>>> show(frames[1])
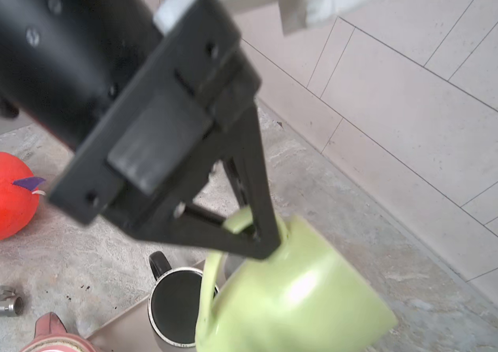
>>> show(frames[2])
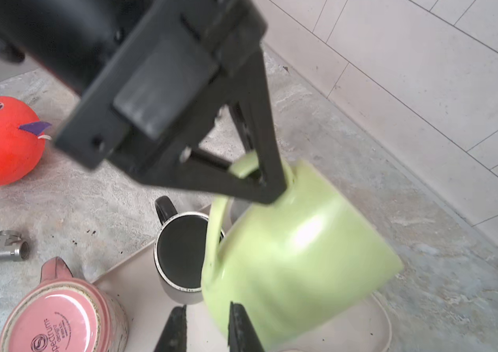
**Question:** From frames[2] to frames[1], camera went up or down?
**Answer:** up

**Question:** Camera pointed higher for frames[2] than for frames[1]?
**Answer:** no

